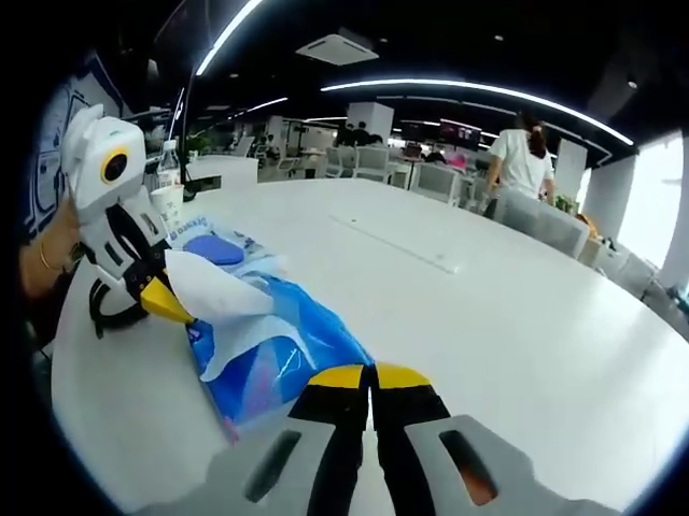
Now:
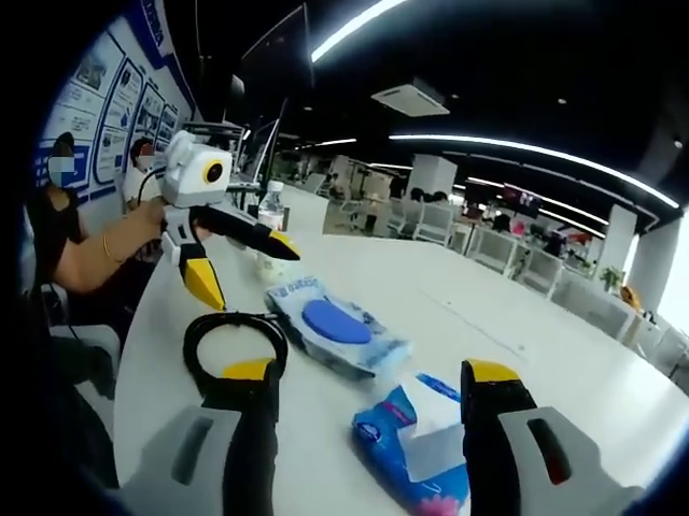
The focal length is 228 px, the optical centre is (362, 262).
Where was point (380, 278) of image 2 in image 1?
[281, 210]
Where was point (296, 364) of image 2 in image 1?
hidden
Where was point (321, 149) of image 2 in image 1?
[254, 115]
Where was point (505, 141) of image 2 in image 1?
[440, 80]
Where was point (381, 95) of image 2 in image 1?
[306, 48]
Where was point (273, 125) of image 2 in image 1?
[180, 96]
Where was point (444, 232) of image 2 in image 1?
[381, 173]
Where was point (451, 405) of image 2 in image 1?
[239, 287]
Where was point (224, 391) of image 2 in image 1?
on the gripper
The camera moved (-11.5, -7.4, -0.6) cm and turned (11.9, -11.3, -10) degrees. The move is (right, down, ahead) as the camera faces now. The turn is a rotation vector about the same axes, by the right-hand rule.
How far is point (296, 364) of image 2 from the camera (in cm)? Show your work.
In image 1: hidden, so can't triangulate
Depth by eye ≈ 23.7 cm
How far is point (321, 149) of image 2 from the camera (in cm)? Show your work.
In image 1: (254, 115)
Lens distortion: too large to triangulate
Depth by eye ≈ 527.1 cm
